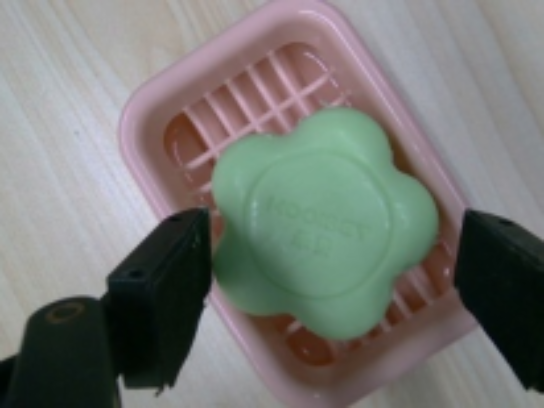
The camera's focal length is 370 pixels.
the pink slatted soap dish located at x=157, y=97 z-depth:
12.1 cm
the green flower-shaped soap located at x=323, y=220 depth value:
9.5 cm
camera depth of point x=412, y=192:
9.6 cm
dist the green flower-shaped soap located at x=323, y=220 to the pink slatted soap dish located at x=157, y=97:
6.8 cm
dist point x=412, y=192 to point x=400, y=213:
0.7 cm
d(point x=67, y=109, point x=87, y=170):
2.7 cm
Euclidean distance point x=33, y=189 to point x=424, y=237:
15.8 cm
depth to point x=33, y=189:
16.3 cm
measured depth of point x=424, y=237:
9.5 cm
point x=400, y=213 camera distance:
9.4 cm
